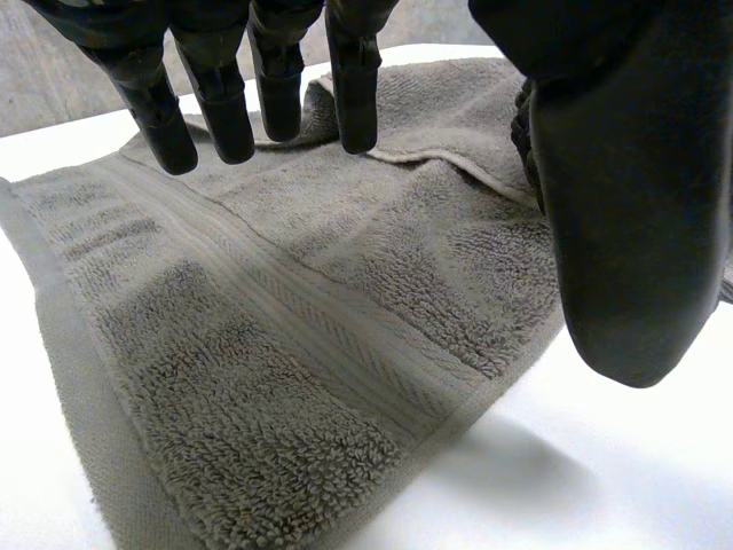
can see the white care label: no
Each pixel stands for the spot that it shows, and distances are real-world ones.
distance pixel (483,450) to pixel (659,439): 2 inches
